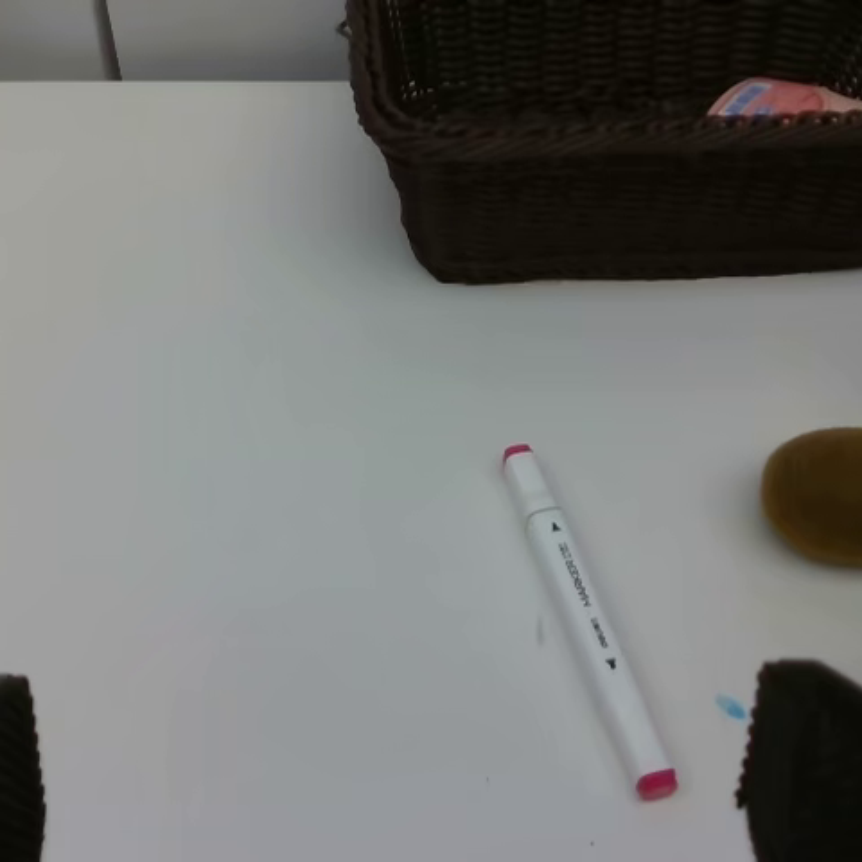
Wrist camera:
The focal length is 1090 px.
| the marker width | 16 mm |
| the dark basket distance to camera | 504 mm |
| camera range to the marker | 404 mm |
